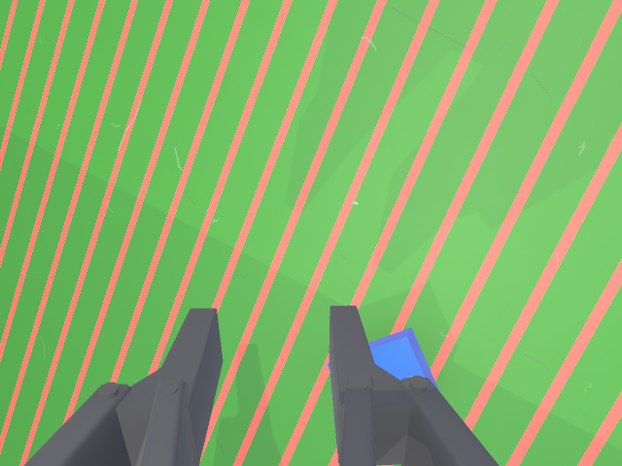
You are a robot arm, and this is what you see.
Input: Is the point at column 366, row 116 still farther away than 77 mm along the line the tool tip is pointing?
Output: No.
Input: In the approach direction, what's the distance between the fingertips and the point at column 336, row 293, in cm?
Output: 2.9 cm.
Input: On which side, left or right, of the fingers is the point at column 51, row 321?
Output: Left.
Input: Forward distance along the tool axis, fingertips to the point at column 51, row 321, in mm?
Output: 71 mm.
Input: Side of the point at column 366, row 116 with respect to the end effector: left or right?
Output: Right.
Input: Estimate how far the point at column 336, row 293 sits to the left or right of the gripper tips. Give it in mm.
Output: 23 mm right.
